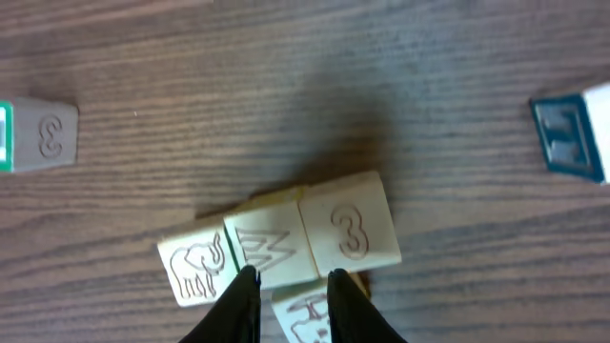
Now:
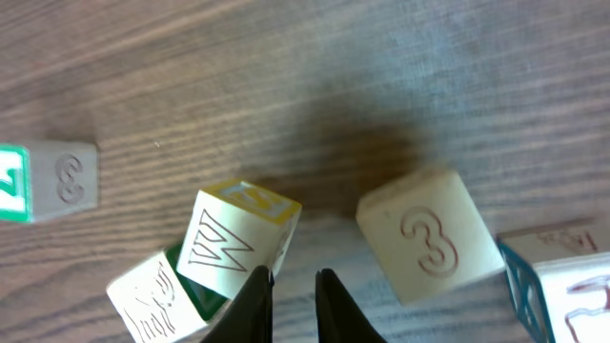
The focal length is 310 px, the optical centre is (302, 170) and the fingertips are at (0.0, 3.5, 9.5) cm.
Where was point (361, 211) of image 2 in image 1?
[305, 198]
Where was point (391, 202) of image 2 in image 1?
[328, 196]
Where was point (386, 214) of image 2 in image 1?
[322, 204]
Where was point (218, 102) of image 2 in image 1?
[194, 83]
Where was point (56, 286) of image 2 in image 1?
[29, 232]
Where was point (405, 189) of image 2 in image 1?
[343, 186]
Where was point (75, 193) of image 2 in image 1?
[54, 150]
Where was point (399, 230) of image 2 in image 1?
[330, 218]
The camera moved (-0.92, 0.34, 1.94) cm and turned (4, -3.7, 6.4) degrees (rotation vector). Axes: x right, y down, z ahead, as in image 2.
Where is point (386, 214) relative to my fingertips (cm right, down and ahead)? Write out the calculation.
Same point in image 1: (322, 204)
Lens distortion: small
Corrected for the turn = (322, 204) rotated by (-4, 3.7, -6.4) degrees = (347, 223)
Parallax in x = 347 − 386 = -39 px
Pixels from centre = 347 − 302 = 45 px
Depth = (focal length × move right − pixels from centre × move ahead) / parallax = (310 × (-0.92) − 45 × 1.94) / (-39) = (-285.2 − 87.3) / (-39) = -372.5 / (-39) = 9.6 cm
Right of the camera = (x − centre x) × depth / focal length = (386 − 302) × 9.6 / 310 = 2.6 cm
Down from the camera = (y − centre y) × depth / focal length = (214 − 170) × 9.6 / 310 = 1.4 cm
From the fingertips = (right, down, depth) − fingertips = (2.6, 1.4, 9.6) − (0.0, 3.5, 9.5) = (2.6, -2.1, 0.1) cm
Between the fingers? no
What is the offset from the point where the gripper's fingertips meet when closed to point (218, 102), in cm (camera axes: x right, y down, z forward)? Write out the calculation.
Same point in image 1: (194, 83)
Lens distortion: small
Corrected for the turn = (194, 83) rotated by (-4, 3.7, -6.4) degrees = (210, 118)
Parallax in y = 118 − 102 = 16 px
Pixels from centre = 118 − 170 = -52 px
Depth = (focal length × move down − pixels from centre × move ahead) / parallax = (310 × 0.34 − (-52) × 1.94) / 16 = (105.4 − (-100.88)) / 16 = 206.28 / 16 = 12.9 cm
Right of the camera = (x − centre x) × depth / focal length = (218 − 302) × 12.9 / 310 = -3.5 cm
Down from the camera = (y − centre y) × depth / focal length = (102 − 170) × 12.9 / 310 = -2.8 cm
From the fingertips = (right, down, depth) − fingertips = (-3.5, -2.8, 12.9) − (0.0, 3.5, 9.5) = (-3.5, -6.3, 3.4) cm
Between the fingers? no
